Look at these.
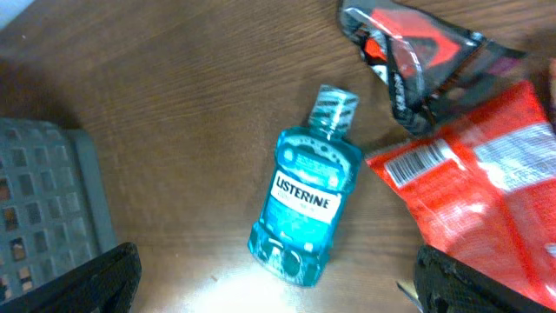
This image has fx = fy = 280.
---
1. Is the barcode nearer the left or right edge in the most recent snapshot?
right
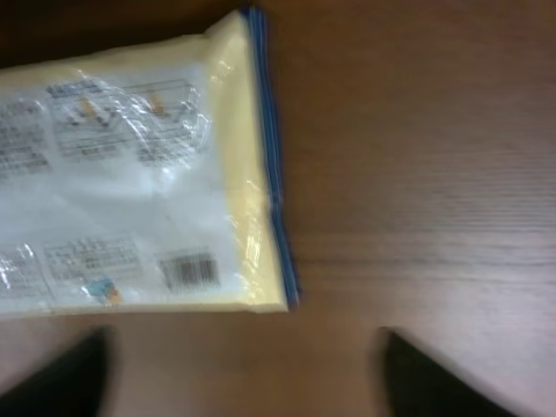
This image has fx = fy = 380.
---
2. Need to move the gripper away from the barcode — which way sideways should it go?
right
